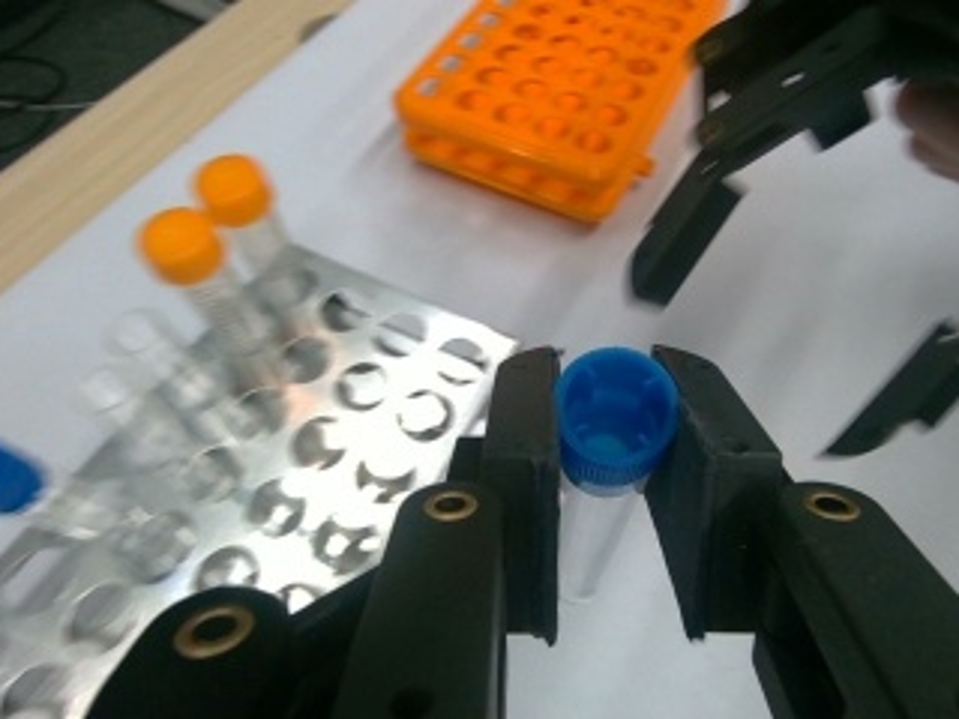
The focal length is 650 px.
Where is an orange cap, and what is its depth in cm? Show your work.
Location: (184, 247)
Edge pixels: (165, 214), (198, 279)
Size in the image = √((198 - 165)² + (279 - 214)²) = 73 px
True size ≈ 2.0 cm
Distance = focal length · true size / size in the image = 650 · 2.0 / 73 = 17.8 cm
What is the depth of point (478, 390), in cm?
21.9
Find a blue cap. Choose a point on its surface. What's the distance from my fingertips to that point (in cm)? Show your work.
Where the fingertips would meet: pixel (598, 403), depth ≈ 11.4 cm
Blue cap: pixel (615, 387), depth ≈ 9.9 cm
Ahead = object depth - fingertip depth = 9.9 - 11.4 = -1.5 cm
Right of the fingertips ≈ 0.1 cm
Down from the fingertips ≈ -0.3 cm
Straight-line distance = √(ahead² + right² + down²) = √((-1.5)² + 0.1² + (-0.3)²) = 1.5 cm
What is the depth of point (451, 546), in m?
0.07
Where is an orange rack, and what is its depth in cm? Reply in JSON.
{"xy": [534, 97], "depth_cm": 34.0}
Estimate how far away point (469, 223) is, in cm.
35.3
